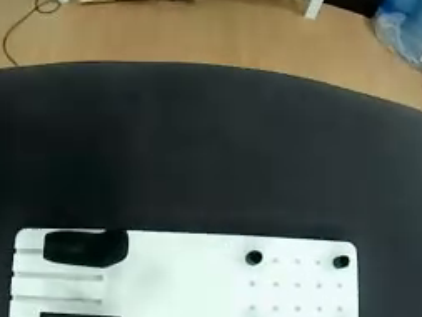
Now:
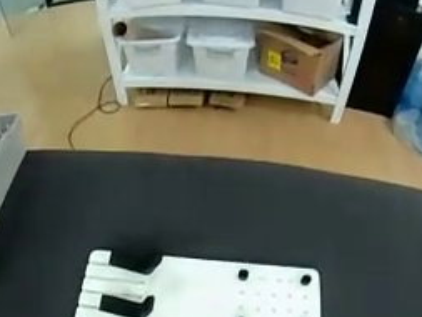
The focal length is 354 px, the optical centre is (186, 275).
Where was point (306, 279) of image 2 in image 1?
[341, 260]
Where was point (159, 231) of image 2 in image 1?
[118, 190]
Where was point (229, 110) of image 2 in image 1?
[187, 2]
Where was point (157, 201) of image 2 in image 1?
[112, 137]
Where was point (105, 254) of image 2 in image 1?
[39, 235]
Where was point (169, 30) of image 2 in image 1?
out of view
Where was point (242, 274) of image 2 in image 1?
[252, 256]
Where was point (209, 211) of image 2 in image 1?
[193, 150]
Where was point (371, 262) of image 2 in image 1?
[413, 228]
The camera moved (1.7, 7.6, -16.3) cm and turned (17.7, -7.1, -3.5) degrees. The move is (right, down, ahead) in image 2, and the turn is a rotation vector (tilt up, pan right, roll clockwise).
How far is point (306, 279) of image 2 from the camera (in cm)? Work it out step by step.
In image 1: (341, 260)
Lens distortion: too large to triangulate
Depth ≈ 41.8 cm
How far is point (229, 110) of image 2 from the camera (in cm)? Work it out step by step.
In image 1: (187, 2)
Lens distortion: too large to triangulate
Depth ≈ 166.8 cm
